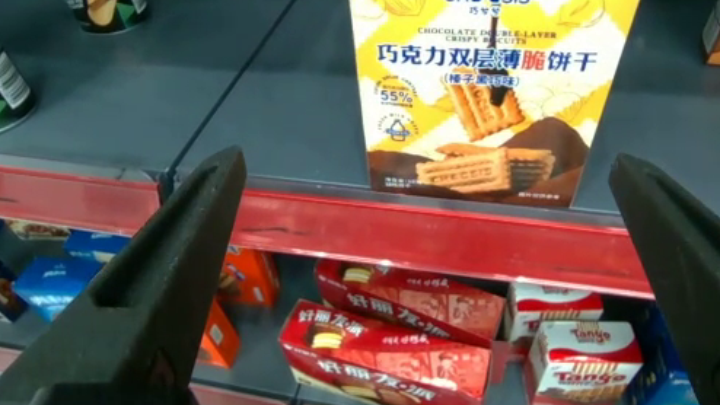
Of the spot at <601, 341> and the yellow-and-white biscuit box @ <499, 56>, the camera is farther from the spot at <601, 341>.
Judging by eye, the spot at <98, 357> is 7 cm from the camera.
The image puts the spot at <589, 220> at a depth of 25 cm.
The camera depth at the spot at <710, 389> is 8 cm.
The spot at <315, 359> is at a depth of 55 cm.
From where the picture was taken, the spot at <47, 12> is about 50 cm away.
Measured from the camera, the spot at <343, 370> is 55 cm away.
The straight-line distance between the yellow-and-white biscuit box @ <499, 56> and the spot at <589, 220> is 11 cm.
